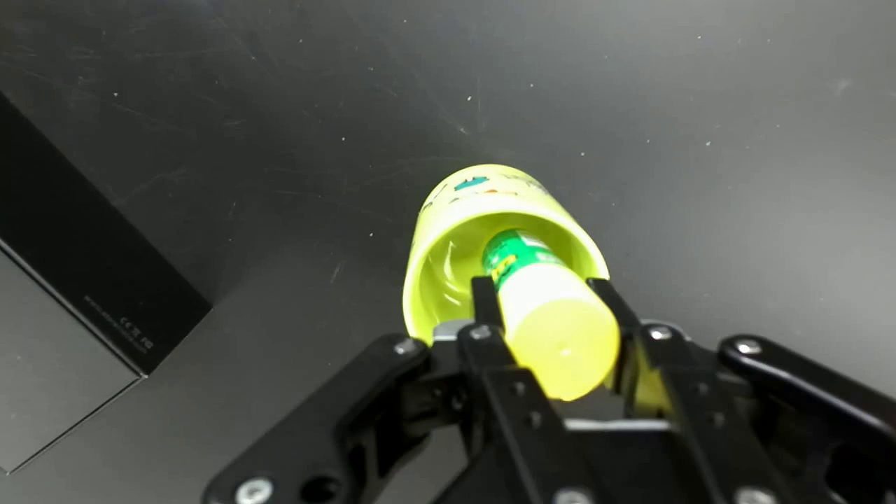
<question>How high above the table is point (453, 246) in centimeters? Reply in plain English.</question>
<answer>It's 5.5 centimetres up.</answer>
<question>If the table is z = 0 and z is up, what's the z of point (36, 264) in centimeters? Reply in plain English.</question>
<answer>It's 6.7 centimetres up.</answer>
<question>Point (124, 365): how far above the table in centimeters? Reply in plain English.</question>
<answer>It's 7.1 centimetres up.</answer>
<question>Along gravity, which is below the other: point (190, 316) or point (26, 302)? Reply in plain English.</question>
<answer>Point (190, 316) is lower.</answer>
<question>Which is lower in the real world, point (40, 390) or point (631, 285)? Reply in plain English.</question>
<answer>It's point (631, 285).</answer>
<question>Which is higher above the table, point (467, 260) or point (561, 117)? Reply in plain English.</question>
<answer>It's point (467, 260).</answer>
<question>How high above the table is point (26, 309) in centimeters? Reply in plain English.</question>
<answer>Its height is 7.2 centimetres.</answer>
